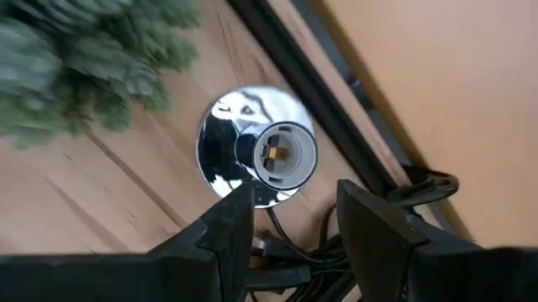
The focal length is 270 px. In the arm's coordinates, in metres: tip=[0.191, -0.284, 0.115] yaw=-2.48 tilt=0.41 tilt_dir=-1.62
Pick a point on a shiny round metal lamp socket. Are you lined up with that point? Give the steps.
Shiny round metal lamp socket: pixel (253, 112)
Going straight down, the gripper lands at: (242, 164)
Error right in the image ≈ 0.010 m
Error up in the image ≈ 0.043 m
Image right, in the arm's axes = (cos(yaw), sin(yaw)) = (cos(-2.48), sin(-2.48)) = (-0.789, -0.614)
Image up, in the arm's axes = (-sin(yaw), cos(yaw)) = (0.614, -0.789)
Move = error right × image right + error up × image up = 0.010 × (-0.789, -0.614) + 0.043 × (0.614, -0.789) = (0.019, -0.040) m
Target = tip + move = (0.191, -0.284) + (0.019, -0.040) = (0.210, -0.324) m
Distance to move = √(0.019² + (-0.040)²) = 0.044 m
Lined up (within 0.02 m)? 0.044 ≥ 0.02, so no
